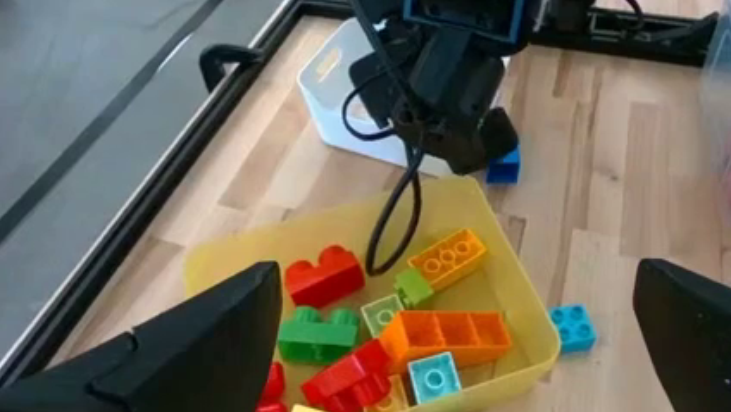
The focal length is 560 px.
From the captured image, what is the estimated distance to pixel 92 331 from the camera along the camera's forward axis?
20.18 inches

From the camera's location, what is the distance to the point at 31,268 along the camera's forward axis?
68.09 inches

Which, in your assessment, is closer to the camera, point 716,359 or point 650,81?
point 716,359

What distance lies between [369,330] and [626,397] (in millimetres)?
206

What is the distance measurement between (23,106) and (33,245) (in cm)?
73.5

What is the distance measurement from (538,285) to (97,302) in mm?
400

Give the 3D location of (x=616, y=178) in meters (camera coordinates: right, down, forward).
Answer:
(0.258, -0.028, 0.551)

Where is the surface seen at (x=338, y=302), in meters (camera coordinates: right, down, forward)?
(-0.022, 0.084, 0.495)

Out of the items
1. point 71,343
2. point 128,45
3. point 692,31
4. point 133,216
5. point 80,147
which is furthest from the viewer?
point 128,45

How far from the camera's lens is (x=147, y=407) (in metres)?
0.06

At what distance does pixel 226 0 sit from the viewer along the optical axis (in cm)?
255.7

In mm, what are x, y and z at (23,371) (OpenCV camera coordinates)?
(-276, 134, 478)

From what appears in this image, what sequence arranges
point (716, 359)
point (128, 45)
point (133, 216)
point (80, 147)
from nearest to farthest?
point (716, 359) → point (133, 216) → point (80, 147) → point (128, 45)

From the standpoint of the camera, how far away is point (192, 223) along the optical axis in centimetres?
57.8

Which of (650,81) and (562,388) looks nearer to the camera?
(562,388)

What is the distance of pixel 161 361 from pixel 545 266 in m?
0.47

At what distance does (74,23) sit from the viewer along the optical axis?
2565 mm

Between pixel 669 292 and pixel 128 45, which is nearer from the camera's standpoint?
pixel 669 292

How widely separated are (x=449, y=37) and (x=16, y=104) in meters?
2.37

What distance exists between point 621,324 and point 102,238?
1.581ft

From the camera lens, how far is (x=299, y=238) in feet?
1.63

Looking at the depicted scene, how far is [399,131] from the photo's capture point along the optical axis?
38.0cm

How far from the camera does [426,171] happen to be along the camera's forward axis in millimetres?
581
